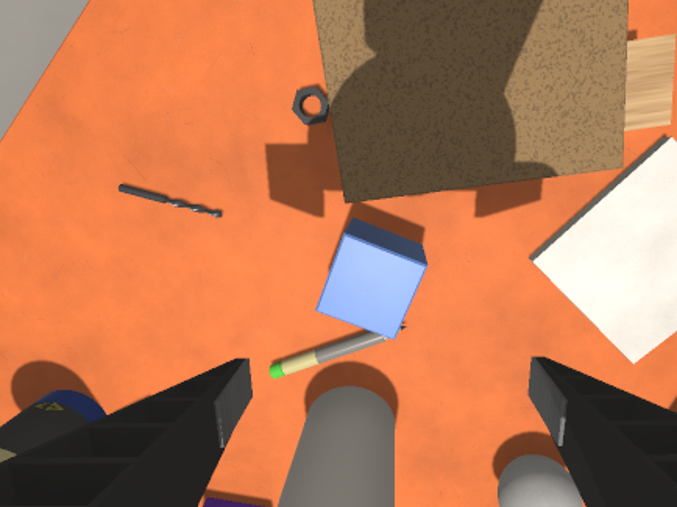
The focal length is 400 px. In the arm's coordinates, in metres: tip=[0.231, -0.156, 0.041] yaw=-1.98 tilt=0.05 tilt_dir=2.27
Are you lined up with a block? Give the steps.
Block: at (373, 278)
Spot straight below the gripper: (392, 282)
Gap right in the picture ≈ -0.010 m
Gap up in the picture ≈ 0.002 m
Picture right, in the arm's axes = (cos(yaw), sin(yaw)) = (cos(-1.98), sin(-1.98)) = (-0.398, -0.917)
Picture up, in the arm's axes = (-sin(yaw), cos(yaw)) = (0.917, -0.398)
Move = gap right * picture right + gap up * picture up = -0.010 * (-0.398, -0.917) + 0.002 * (0.917, -0.398) = (0.006, 0.008) m
Goal = tip + move = (0.231, -0.156) + (0.006, 0.008) = (0.237, -0.148) m
Distance to move = sqrt(0.006^2 + 0.008^2) = 0.010 m
Lined up (within 0.02 m)? 0.010 < 0.02, so yes
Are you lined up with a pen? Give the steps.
Pen: at (326, 353)
Spot straight below the gripper: (392, 282)
Gap right in the picture ≈ -0.046 m
Gap up in the picture ≈ -0.066 m
Picture right, in the arm's axes = (cos(yaw), sin(yaw)) = (cos(-1.98), sin(-1.98)) = (-0.398, -0.917)
Picture up, in the arm's axes = (-sin(yaw), cos(yaw)) = (0.917, -0.398)
Move = gap right * picture right + gap up * picture up = -0.046 * (-0.398, -0.917) + (-0.066) * (0.917, -0.398) = (-0.042, 0.068) m
Goal = tip + move = (0.231, -0.156) + (-0.042, 0.068) = (0.189, -0.088) m
Distance to move = sqrt((-0.042)^2 + 0.068^2) = 0.080 m
Lined up (within 0.02 m)? 0.080 >= 0.02, so no
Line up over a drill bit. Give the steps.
Drill bit: at (166, 200)
Spot straight below the gripper: (392, 282)
Gap right in the picture ≈ -0.144 m
Gap up in the picture ≈ 0.039 m
Picture right, in the arm's axes = (cos(yaw), sin(yaw)) = (cos(-1.98), sin(-1.98)) = (-0.398, -0.917)
Picture up, in the arm's axes = (-sin(yaw), cos(yaw)) = (0.917, -0.398)
Move = gap right * picture right + gap up * picture up = -0.144 * (-0.398, -0.917) + 0.039 * (0.917, -0.398) = (0.093, 0.117) m
Goal = tip + move = (0.231, -0.156) + (0.093, 0.117) = (0.324, -0.039) m
Distance to move = sqrt(0.093^2 + 0.117^2) = 0.149 m
Lined up already (within 0.02 m)? 0.149 >= 0.02, so no
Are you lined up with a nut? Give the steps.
Nut: at (300, 102)
Spot straight below the gripper: (392, 282)
Gap right in the picture ≈ -0.054 m
Gap up in the picture ≈ 0.097 m
Picture right, in the arm's axes = (cos(yaw), sin(yaw)) = (cos(-1.98), sin(-1.98)) = (-0.398, -0.917)
Picture up, in the arm's axes = (-sin(yaw), cos(yaw)) = (0.917, -0.398)
Move = gap right * picture right + gap up * picture up = -0.054 * (-0.398, -0.917) + 0.097 * (0.917, -0.398) = (0.110, 0.011) m
Goal = tip + move = (0.231, -0.156) + (0.110, 0.011) = (0.341, -0.145) m
Distance to move = sqrt(0.110^2 + 0.011^2) = 0.111 m
Lined up (within 0.02 m)? 0.111 >= 0.02, so no
